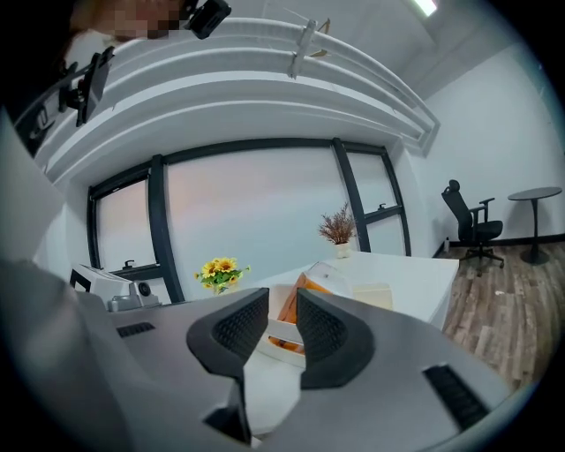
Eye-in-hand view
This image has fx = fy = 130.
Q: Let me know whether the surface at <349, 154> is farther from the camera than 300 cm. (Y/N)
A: N
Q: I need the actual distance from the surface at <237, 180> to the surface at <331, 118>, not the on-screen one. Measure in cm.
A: approx. 95 cm
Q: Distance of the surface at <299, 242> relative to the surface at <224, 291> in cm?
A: approx. 74 cm
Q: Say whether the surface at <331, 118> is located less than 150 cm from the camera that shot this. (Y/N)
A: Y
